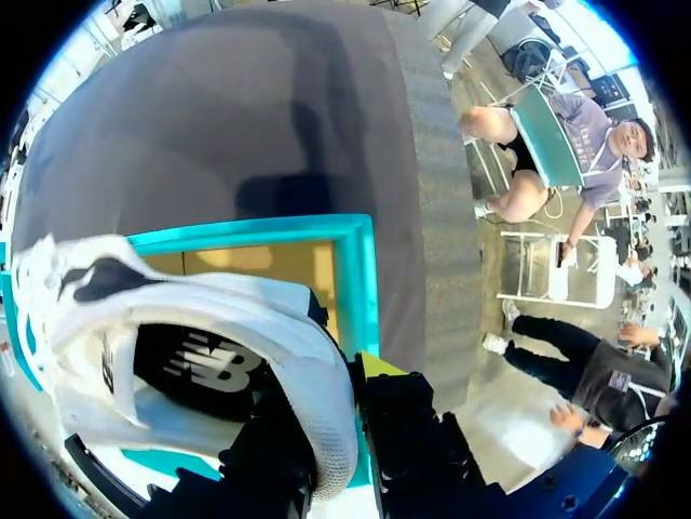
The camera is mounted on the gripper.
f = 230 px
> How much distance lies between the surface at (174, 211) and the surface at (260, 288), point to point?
Going straight from the surface at (174, 211) to the surface at (260, 288) covers 28.1 cm.
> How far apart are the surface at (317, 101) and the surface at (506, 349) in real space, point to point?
From the surface at (317, 101) to the surface at (506, 349) it is 163.6 cm.
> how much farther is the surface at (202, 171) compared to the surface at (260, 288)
Taking the surface at (260, 288) as the reference, the surface at (202, 171) is farther away by 17.4 cm.
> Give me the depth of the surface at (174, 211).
The distance between the lens and the surface at (174, 211) is 25.3 cm.
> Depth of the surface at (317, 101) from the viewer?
The range from the camera to the surface at (317, 101) is 28.5 cm.
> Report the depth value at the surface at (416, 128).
The camera's distance to the surface at (416, 128) comes out to 31.7 cm.
